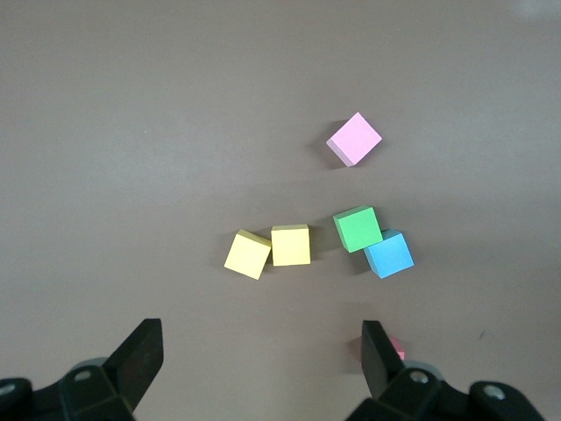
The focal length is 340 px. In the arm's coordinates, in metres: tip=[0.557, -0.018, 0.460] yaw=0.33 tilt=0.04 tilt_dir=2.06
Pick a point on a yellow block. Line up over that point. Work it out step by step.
Yellow block: pixel (289, 239)
Where the gripper would land: (279, 239)
Error right in the picture ≈ 0.017 m
Error up in the picture ≈ 0.000 m
Picture right, in the arm's axes = (cos(yaw), sin(yaw)) = (cos(0.33), sin(0.33)) = (0.946, 0.324)
Picture up, in the arm's axes = (-sin(yaw), cos(yaw)) = (-0.324, 0.946)
Move = error right × picture right + error up × picture up = 0.017 × (0.946, 0.324) + 0.000 × (-0.324, 0.946) = (0.016, 0.006) m
Target = tip + move = (0.557, -0.018) + (0.016, 0.006) = (0.573, -0.012) m
Length of the move = √(0.016² + 0.006²) = 0.017 m
Lined up to begin with (within 0.02 m)? 0.017 < 0.02, so yes
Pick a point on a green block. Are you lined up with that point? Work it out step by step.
Green block: pixel (359, 231)
Where the gripper would land: (279, 239)
Error right in the picture ≈ 0.135 m
Error up in the picture ≈ 0.011 m
Picture right, in the arm's axes = (cos(yaw), sin(yaw)) = (cos(0.33), sin(0.33)) = (0.946, 0.324)
Picture up, in the arm's axes = (-sin(yaw), cos(yaw)) = (-0.324, 0.946)
Move = error right × picture right + error up × picture up = 0.135 × (0.946, 0.324) + 0.011 × (-0.324, 0.946) = (0.124, 0.054) m
Target = tip + move = (0.557, -0.018) + (0.124, 0.054) = (0.681, 0.036) m
Length of the move = √(0.124² + 0.054²) = 0.135 m
Lined up (within 0.02 m)? 0.135 ≥ 0.02, so no
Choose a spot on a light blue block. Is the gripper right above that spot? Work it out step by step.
Light blue block: pixel (388, 256)
Where the gripper would land: (279, 239)
Error right in the picture ≈ 0.184 m
Error up in the picture ≈ -0.033 m
Picture right, in the arm's axes = (cos(yaw), sin(yaw)) = (cos(0.33), sin(0.33)) = (0.946, 0.324)
Picture up, in the arm's axes = (-sin(yaw), cos(yaw)) = (-0.324, 0.946)
Move = error right × picture right + error up × picture up = 0.184 × (0.946, 0.324) + (-0.033) × (-0.324, 0.946) = (0.185, 0.028) m
Target = tip + move = (0.557, -0.018) + (0.185, 0.028) = (0.742, 0.010) m
Length of the move = √(0.185² + 0.028²) = 0.187 m
Lined up (within 0.02 m)? 0.187 ≥ 0.02, so no
